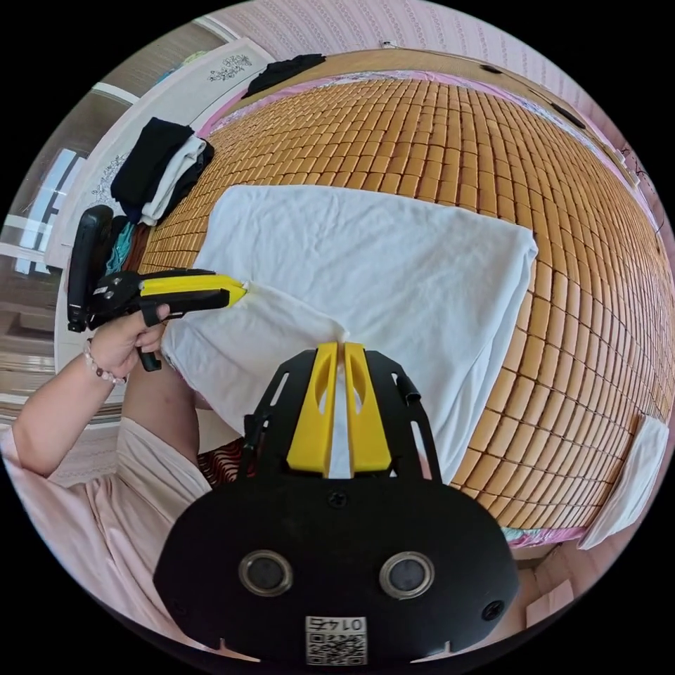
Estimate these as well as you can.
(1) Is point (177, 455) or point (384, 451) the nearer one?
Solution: point (384, 451)
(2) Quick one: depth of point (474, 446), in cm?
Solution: 14.7
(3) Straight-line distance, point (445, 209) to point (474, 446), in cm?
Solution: 24.1
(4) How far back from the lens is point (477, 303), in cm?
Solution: 13.8
